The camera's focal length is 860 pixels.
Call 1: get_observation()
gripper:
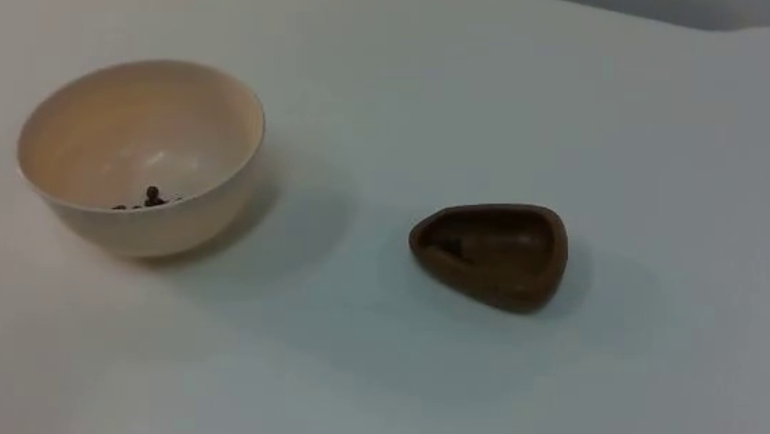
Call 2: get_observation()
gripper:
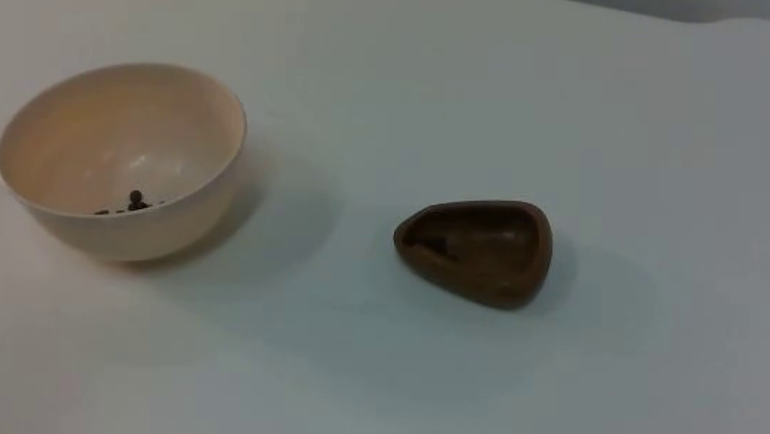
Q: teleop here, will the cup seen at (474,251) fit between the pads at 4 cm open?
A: Nope.
